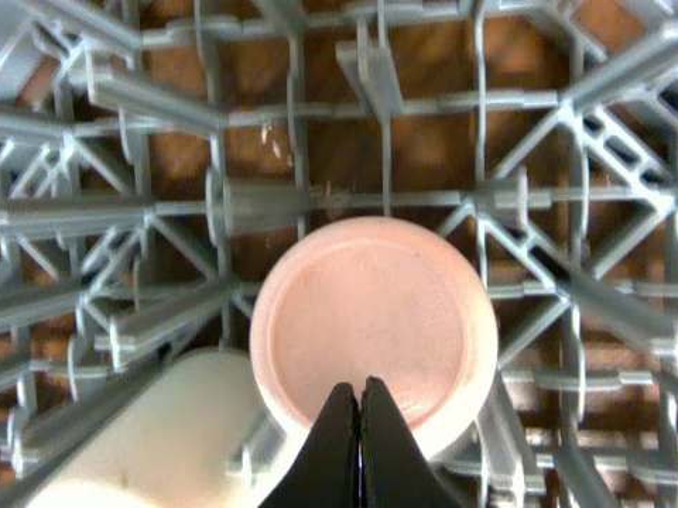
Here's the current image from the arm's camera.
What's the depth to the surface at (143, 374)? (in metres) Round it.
I'd say 0.21 m.
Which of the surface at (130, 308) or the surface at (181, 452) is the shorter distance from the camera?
The surface at (181, 452) is in front.
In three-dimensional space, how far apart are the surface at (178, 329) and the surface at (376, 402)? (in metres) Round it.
Estimated: 0.10 m.
